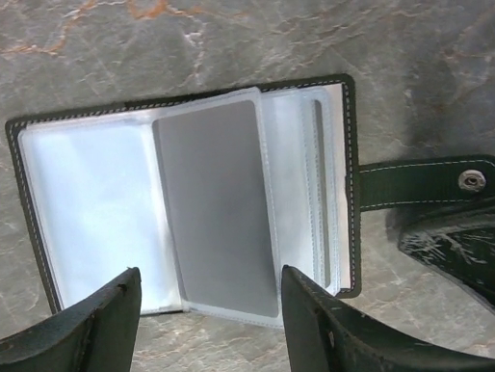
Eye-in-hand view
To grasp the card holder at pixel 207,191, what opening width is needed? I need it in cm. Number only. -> 10.4
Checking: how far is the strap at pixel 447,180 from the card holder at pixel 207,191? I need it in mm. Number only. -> 110
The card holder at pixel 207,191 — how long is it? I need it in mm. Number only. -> 161
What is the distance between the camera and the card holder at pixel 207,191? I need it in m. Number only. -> 0.168
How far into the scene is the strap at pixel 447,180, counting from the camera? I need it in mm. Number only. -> 171
